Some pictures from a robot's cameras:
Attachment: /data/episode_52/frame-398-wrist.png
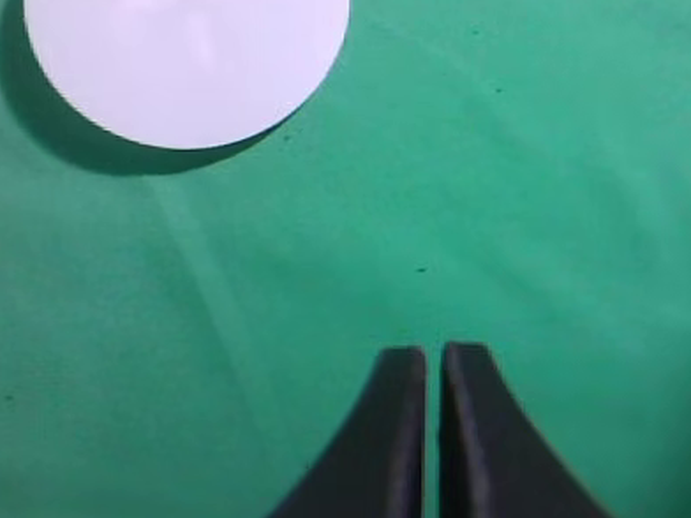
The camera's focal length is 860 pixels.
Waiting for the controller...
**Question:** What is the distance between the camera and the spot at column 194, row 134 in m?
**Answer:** 0.321

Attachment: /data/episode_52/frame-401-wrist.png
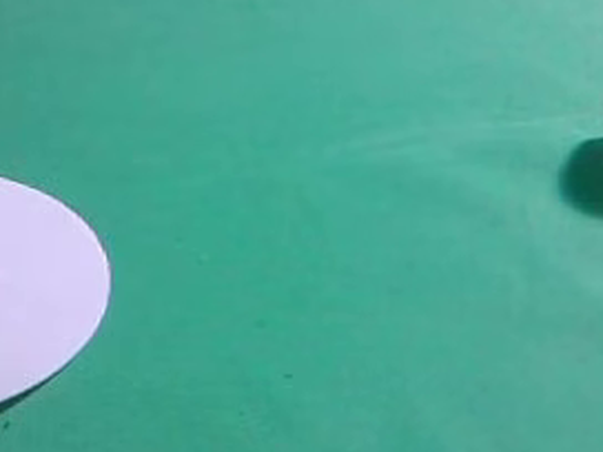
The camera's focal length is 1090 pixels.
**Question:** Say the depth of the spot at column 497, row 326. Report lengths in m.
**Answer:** 0.324

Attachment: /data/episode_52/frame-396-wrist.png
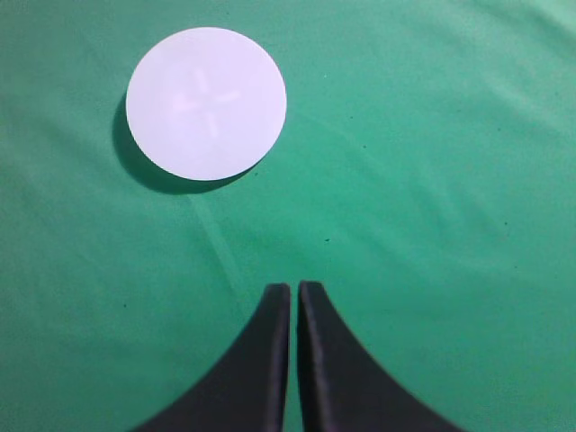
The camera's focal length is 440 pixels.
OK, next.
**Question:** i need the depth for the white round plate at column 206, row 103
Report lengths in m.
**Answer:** 0.331

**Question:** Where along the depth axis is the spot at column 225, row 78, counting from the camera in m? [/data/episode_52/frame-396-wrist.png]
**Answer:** 0.332

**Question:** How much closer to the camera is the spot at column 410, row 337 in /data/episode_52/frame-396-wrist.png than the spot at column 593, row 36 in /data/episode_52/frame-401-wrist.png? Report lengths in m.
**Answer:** 0.171

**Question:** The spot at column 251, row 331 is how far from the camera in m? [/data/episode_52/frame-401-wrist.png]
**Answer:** 0.325

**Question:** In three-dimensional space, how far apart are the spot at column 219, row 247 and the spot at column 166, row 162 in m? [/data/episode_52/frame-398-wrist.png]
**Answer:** 0.038

